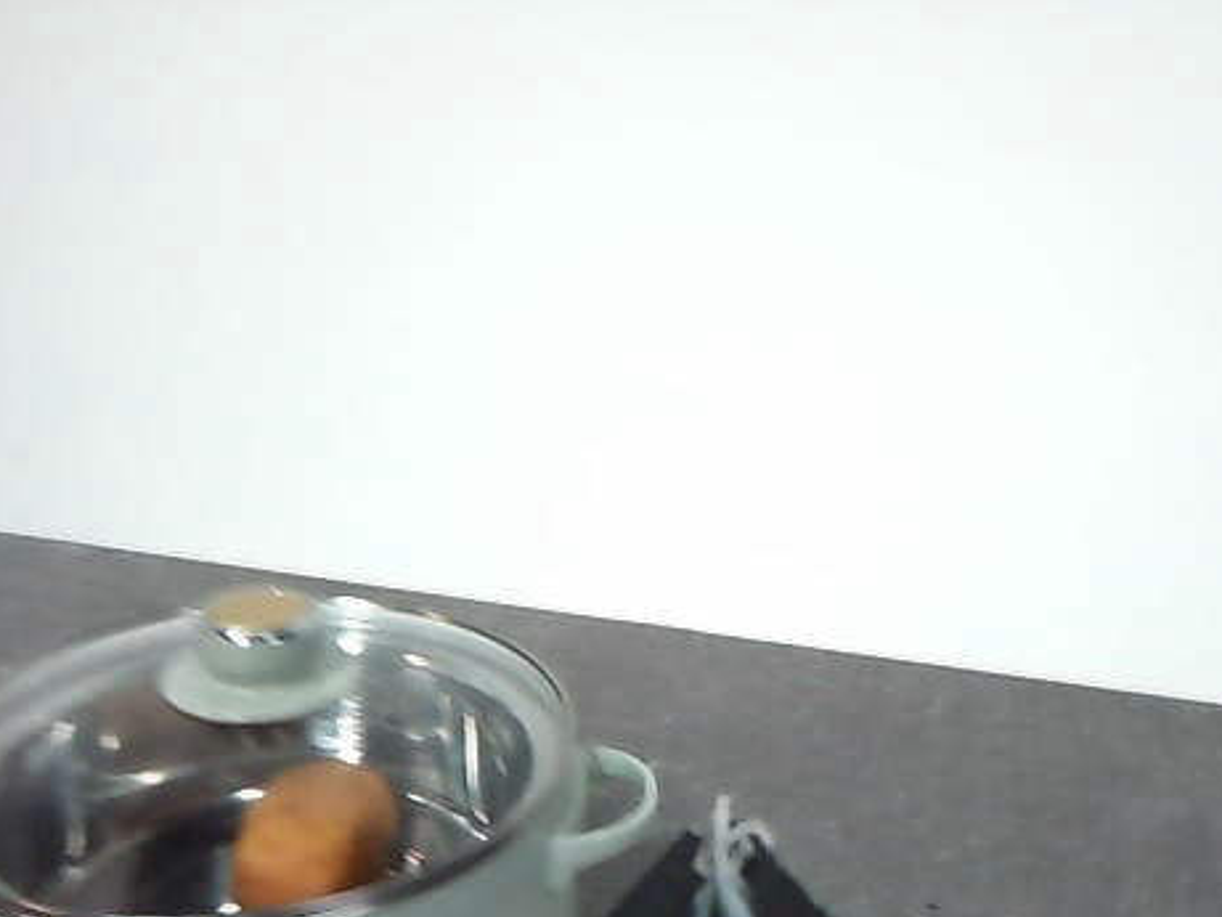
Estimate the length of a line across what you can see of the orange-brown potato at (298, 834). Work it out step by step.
Actual size ≈ 6.7 cm
Edges: (234, 834), (398, 834)
Apparent size = 398 - 234 = 164 px
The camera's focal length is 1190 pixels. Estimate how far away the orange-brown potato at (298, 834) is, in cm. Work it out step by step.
Distance = focal length · actual size / apparent size = 1190 · 6.7 / 164 = 48.6 cm
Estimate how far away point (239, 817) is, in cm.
54.6
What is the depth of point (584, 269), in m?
0.784
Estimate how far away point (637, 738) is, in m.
0.745
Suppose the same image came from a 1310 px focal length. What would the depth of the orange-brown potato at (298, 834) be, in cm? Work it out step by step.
Distance = focal length · actual size / apparent size = 1310 · 6.7 / 164 = 53.5 cm
